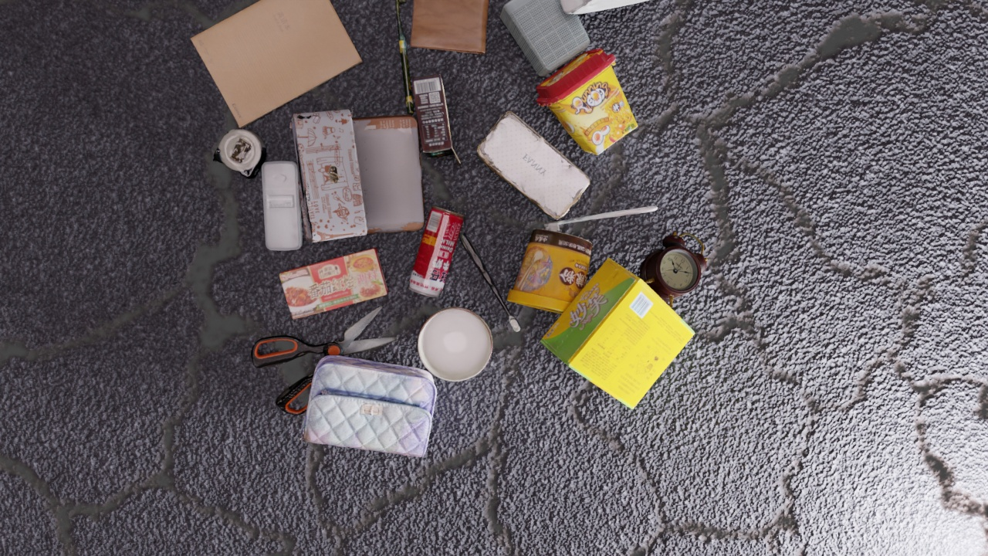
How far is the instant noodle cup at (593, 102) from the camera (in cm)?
104.6
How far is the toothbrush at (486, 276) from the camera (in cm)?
111.0
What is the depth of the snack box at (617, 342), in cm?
104.5
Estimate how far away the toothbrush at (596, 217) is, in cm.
110.7
